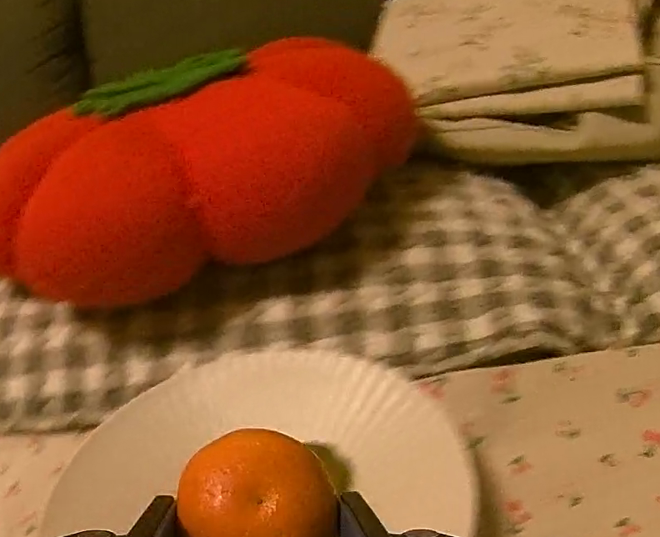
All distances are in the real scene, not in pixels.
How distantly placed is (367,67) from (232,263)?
0.183 meters

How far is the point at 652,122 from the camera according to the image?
441 millimetres

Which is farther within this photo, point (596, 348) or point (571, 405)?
point (596, 348)

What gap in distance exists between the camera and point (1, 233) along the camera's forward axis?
38.3 centimetres

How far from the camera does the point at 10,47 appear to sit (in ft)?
2.630

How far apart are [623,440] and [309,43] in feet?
1.259

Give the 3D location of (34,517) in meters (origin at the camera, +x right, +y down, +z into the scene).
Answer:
(-0.174, 0.144, 0.318)

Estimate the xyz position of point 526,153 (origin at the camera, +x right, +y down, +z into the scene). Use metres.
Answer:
(0.165, -0.100, 0.501)

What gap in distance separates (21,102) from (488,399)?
79.0cm

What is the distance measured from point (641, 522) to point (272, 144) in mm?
289

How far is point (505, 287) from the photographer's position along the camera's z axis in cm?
37.7

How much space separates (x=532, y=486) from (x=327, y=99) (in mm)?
263

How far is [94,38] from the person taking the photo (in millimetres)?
827

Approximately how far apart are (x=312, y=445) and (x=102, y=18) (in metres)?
0.746

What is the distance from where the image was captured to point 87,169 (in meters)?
0.370

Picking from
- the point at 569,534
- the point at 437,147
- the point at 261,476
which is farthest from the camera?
the point at 437,147

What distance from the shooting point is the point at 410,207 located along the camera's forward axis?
1.513 ft

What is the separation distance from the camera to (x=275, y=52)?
48.2cm

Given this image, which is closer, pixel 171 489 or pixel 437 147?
pixel 171 489

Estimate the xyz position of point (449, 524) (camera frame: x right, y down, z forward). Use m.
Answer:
(0.052, 0.105, 0.241)

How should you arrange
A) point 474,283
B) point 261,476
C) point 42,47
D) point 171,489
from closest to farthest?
point 261,476, point 171,489, point 474,283, point 42,47

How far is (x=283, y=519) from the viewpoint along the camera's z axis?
0.374ft

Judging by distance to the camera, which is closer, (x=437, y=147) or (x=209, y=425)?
(x=209, y=425)
